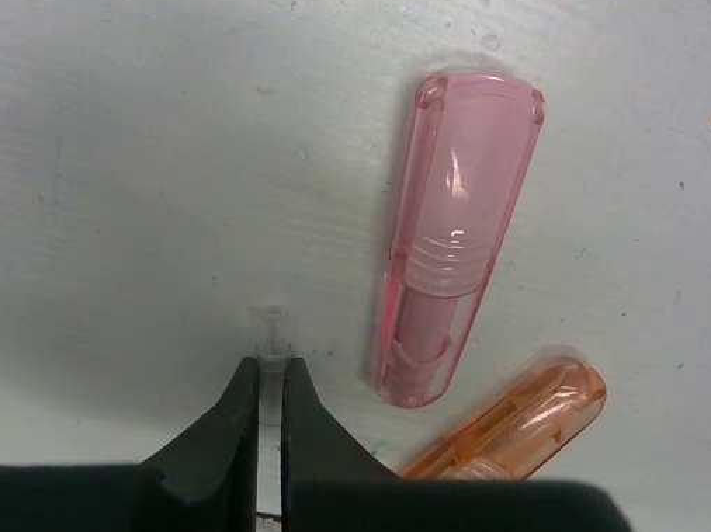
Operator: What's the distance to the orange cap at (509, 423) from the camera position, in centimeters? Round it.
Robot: 15
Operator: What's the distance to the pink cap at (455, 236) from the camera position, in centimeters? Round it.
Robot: 13
